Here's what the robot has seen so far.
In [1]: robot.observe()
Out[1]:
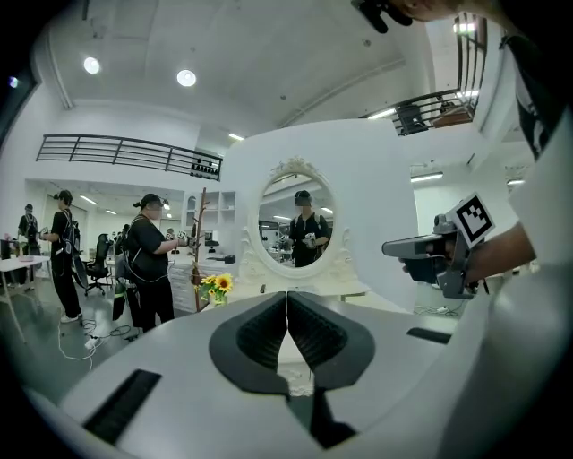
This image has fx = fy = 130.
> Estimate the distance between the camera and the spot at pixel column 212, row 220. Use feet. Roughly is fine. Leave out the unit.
7
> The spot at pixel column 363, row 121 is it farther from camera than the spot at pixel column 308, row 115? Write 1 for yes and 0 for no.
0
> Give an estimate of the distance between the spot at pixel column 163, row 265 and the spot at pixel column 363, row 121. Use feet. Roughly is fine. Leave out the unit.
7
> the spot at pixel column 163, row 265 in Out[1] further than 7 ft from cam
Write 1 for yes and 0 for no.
0
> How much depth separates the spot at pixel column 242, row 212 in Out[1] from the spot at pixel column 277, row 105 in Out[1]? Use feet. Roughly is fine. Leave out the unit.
5
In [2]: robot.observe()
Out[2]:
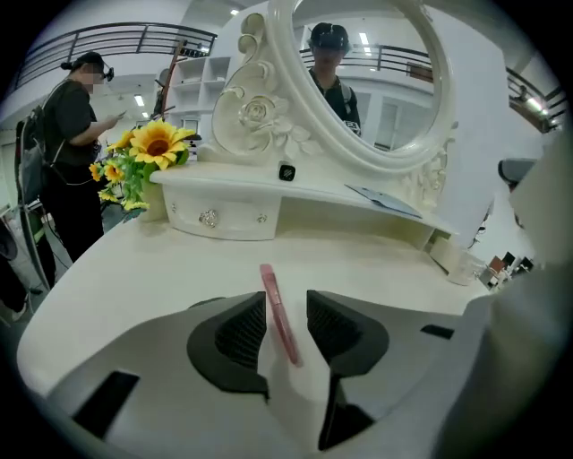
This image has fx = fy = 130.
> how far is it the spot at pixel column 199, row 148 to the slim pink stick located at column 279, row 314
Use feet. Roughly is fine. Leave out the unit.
1
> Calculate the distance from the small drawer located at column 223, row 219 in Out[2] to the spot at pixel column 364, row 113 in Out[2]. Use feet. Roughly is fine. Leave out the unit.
11
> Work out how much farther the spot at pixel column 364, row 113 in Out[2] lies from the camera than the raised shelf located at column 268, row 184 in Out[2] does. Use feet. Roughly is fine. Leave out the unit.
6
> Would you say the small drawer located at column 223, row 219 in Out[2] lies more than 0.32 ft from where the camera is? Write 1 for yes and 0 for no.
1
